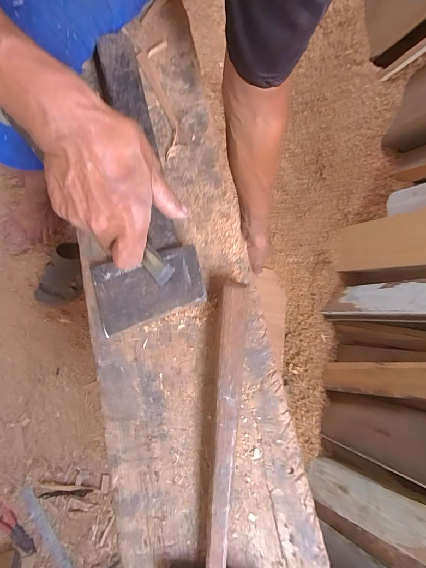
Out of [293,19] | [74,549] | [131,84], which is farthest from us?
[74,549]

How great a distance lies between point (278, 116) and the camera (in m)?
0.394

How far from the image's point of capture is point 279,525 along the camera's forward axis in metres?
0.291

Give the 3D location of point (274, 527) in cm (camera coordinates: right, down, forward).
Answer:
(5.8, 23.0, 29.0)

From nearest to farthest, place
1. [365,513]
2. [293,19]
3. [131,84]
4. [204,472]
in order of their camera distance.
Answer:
[293,19]
[204,472]
[131,84]
[365,513]

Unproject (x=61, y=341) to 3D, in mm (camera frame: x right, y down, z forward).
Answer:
(-438, 169, 888)

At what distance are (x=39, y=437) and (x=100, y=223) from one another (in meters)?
0.804

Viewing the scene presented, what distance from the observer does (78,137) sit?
0.246m

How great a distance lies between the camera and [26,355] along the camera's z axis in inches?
34.29

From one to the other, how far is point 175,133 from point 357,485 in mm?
715

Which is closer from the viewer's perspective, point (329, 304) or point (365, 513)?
point (365, 513)

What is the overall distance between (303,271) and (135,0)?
62.0 cm

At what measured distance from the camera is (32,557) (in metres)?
0.704

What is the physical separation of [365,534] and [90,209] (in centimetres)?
75.5

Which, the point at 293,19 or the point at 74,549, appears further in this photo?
the point at 74,549

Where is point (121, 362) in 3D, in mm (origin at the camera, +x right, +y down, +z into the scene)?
(-93, 80, 311)

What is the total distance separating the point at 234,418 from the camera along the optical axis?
289 millimetres

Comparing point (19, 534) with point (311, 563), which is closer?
point (311, 563)

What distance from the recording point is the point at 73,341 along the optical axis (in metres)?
0.892

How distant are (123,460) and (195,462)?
2.71 inches

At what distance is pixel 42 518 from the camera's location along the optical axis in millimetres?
736

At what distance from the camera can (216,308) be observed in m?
0.336

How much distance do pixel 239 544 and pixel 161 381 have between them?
16.6 centimetres
